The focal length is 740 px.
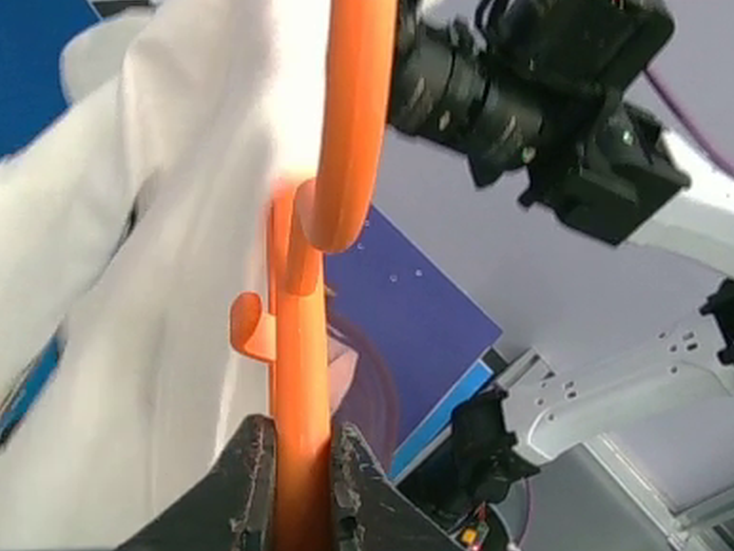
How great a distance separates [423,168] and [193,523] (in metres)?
0.957

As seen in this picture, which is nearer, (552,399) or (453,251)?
(552,399)

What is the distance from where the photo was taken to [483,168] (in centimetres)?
42.5

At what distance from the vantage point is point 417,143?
101.3 cm

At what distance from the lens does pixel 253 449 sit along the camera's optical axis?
0.110 m

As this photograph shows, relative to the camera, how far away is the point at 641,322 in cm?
91.9

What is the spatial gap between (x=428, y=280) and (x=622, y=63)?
19.77 inches

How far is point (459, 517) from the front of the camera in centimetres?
71.6

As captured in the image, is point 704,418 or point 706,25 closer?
point 706,25

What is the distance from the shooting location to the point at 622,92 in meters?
0.400

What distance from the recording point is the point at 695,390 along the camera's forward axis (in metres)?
0.589

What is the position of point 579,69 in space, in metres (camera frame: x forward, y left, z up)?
(0.382, -0.105, 0.102)

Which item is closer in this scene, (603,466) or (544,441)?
(544,441)

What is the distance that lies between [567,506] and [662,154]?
1.855ft

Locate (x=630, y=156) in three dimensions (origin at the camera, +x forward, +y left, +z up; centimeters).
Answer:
(41.4, -14.2, 6.4)

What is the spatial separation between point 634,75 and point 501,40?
71 mm

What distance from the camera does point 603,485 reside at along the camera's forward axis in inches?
36.96

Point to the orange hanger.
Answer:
[354, 57]
